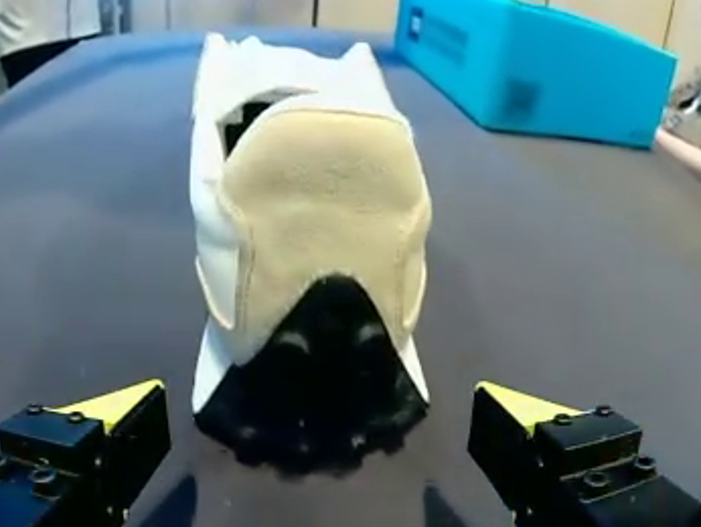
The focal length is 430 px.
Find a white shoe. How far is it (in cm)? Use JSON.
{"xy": [306, 183], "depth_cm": 9.9}
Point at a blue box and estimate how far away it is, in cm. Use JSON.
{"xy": [523, 65], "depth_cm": 38.3}
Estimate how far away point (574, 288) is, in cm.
22.9
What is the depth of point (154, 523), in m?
0.117
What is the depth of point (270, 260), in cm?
10.5
